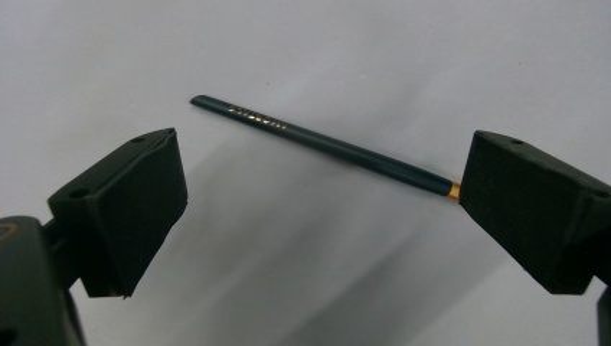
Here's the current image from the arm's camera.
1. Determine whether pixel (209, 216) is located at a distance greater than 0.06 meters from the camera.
Yes.
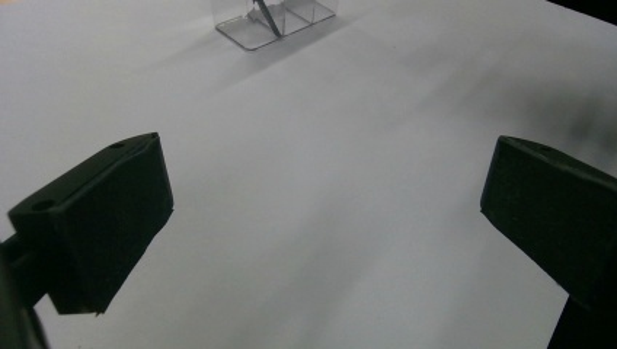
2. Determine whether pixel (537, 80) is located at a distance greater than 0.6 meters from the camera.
No.
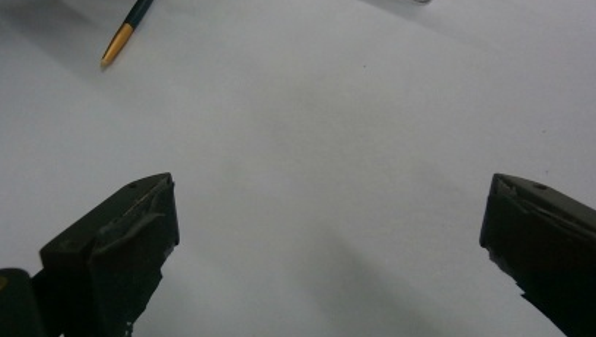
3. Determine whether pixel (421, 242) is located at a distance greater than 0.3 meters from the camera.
No.
